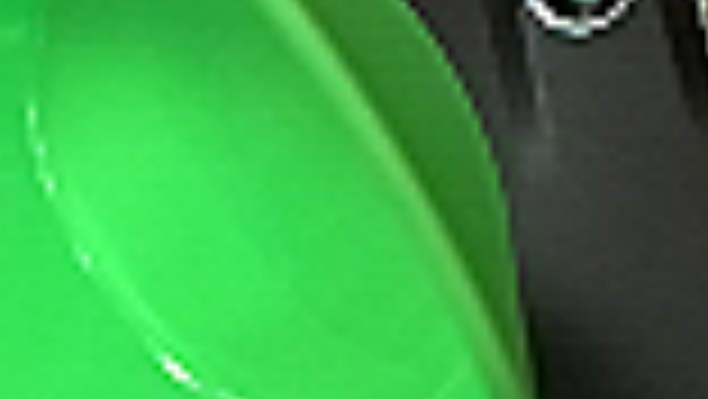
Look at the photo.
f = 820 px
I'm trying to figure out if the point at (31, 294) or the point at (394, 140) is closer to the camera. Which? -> the point at (394, 140)
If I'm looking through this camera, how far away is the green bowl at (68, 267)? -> around 19.8 centimetres
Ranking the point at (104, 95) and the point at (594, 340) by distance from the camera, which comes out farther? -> the point at (594, 340)
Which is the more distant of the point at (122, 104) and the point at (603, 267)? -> the point at (603, 267)
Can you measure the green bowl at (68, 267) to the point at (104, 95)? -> around 4.5 centimetres
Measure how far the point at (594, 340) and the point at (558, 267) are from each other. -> around 4.1 centimetres
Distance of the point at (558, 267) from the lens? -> around 42.1 centimetres
